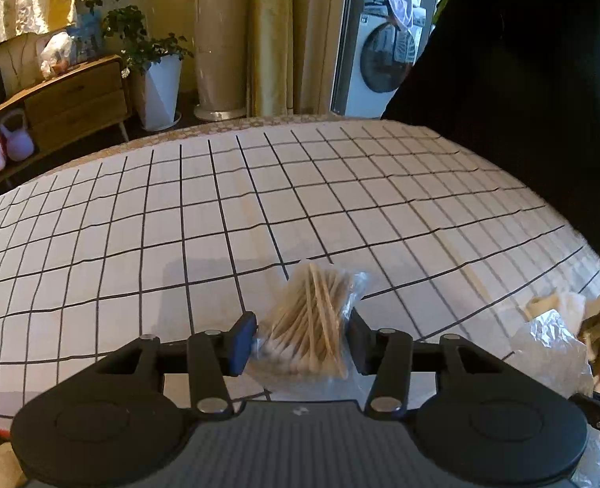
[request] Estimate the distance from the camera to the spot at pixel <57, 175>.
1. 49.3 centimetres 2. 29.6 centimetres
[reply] 2.
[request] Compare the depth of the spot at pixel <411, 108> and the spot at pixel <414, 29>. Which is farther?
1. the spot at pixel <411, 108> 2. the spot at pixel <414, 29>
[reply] 2.
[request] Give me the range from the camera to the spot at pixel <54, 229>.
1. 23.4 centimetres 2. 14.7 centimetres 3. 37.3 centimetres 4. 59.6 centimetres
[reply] 1.
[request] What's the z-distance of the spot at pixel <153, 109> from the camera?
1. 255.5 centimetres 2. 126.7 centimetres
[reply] 2.
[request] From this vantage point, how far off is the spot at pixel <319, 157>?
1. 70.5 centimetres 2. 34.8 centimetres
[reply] 2.
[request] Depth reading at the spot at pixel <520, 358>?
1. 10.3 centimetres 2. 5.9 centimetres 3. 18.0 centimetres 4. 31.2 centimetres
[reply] 3.
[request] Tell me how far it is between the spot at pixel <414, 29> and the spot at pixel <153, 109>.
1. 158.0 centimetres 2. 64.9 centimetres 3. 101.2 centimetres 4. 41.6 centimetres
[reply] 1.
